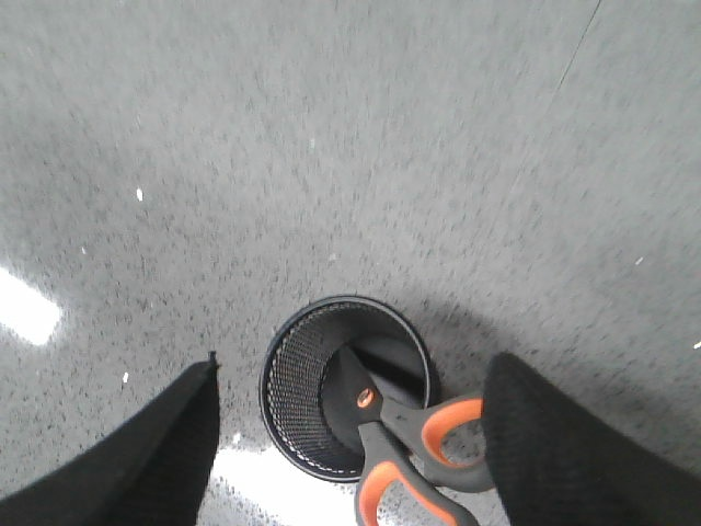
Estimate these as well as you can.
Relative to the gripper, the scissors is on the right.
The scissors sits 233 millimeters from the camera.
